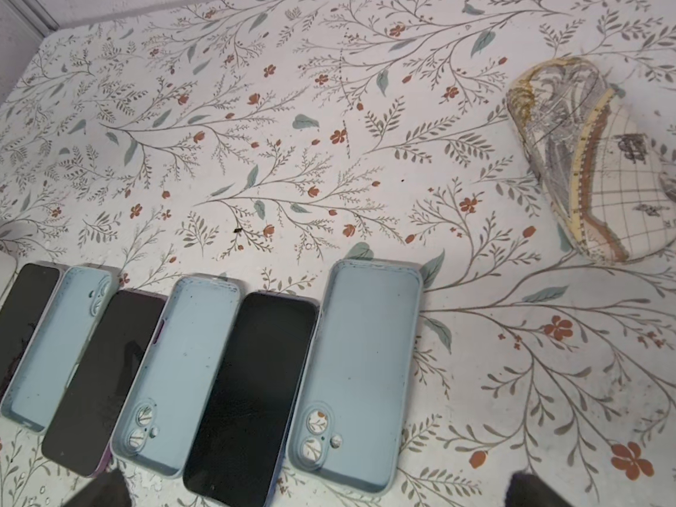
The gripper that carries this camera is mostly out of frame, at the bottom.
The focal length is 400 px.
Does the pale blue-grey phone case @ (50, 361) lie closer than 0.6 m to the tips of the claw? -> yes
